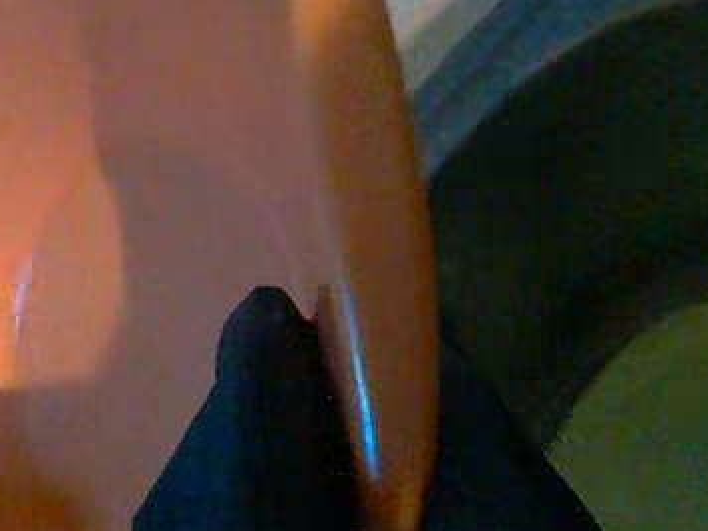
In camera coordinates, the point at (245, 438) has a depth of 6 centimetres.
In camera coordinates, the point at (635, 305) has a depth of 39 centimetres.
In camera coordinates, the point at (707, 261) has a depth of 38 centimetres.
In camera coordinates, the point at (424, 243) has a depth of 7 centimetres.
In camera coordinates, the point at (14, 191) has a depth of 17 centimetres.
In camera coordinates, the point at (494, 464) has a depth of 6 centimetres.
